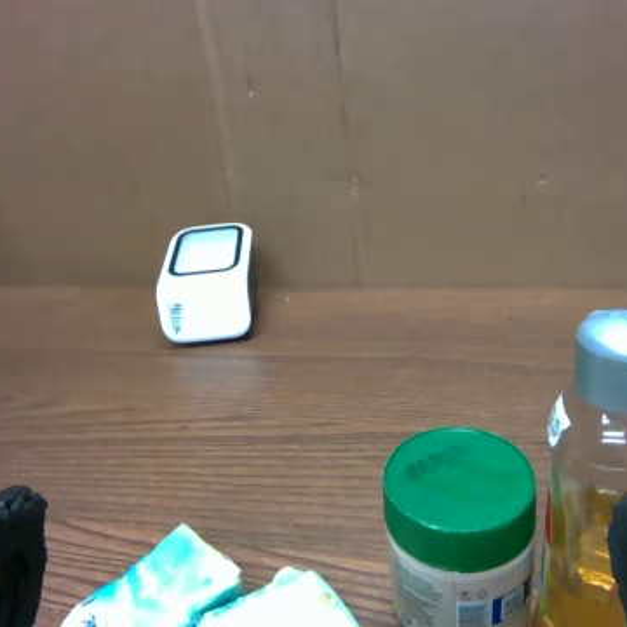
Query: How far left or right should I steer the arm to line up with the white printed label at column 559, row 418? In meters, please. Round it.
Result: It's 0.08 meters right.
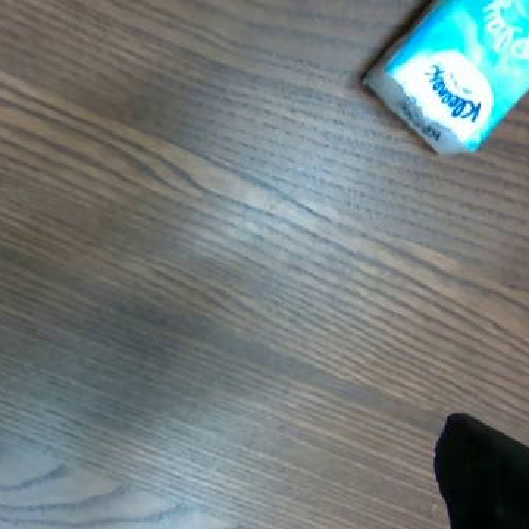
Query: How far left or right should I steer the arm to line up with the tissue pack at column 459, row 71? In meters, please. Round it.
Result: It's 0.10 meters right.
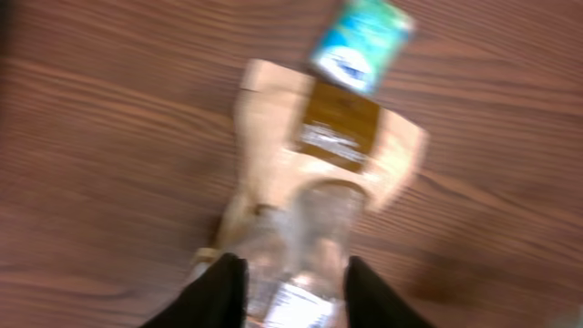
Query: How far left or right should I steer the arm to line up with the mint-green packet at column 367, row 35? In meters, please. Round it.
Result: It's 0.06 meters right.
